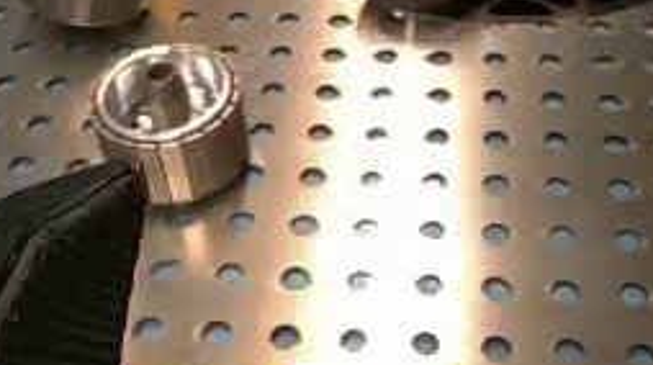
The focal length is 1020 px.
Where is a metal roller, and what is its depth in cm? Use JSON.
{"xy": [168, 116], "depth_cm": 23.8}
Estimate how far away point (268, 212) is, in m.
0.245
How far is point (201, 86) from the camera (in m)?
0.245
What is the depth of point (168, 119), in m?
0.238
